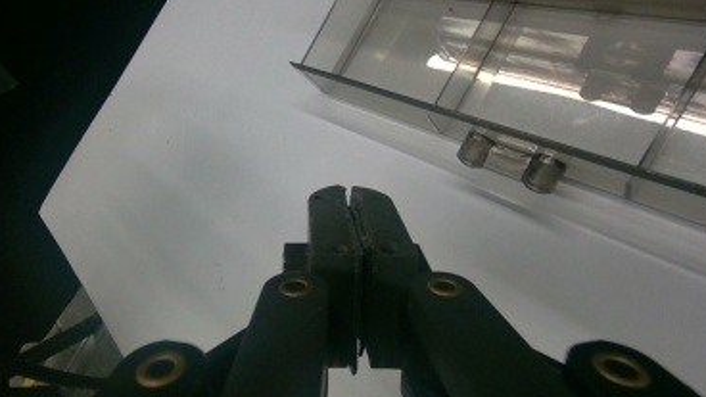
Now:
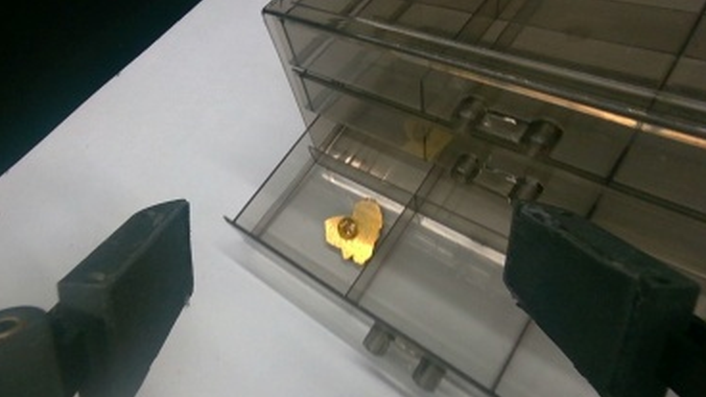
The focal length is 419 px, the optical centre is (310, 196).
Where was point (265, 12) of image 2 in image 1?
out of view
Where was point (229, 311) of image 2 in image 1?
[313, 164]
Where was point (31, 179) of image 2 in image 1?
[128, 95]
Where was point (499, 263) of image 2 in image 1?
[642, 31]
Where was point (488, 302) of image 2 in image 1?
[626, 81]
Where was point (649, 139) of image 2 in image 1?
out of view
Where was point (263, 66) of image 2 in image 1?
out of view
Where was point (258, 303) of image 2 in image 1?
[341, 150]
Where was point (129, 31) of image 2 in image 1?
out of view
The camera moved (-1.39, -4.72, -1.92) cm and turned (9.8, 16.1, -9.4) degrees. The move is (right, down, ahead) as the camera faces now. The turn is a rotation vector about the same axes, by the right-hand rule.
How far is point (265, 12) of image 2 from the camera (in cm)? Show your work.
Same point in image 1: out of view, so can't triangulate
Depth by eye: about 18.9 cm
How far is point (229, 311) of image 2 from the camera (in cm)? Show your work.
Same point in image 1: (313, 164)
Lens distortion: small
Corrected for the turn = (313, 164) rotated by (-9.8, -16.1, 9.4) degrees = (192, 227)
Disparity in y = 227 - 311 = -84 px
Pixels from centre = 227 - 196 = 31 px
Depth = (focal length * move down - pixels from centre * move ahead) / disparity = (419 * (-4.72) - 31 * (-1.92)) / (-84) = (-1977.68 - (-59.52)) / (-84) = -1918.16 / (-84) = 22.8 cm
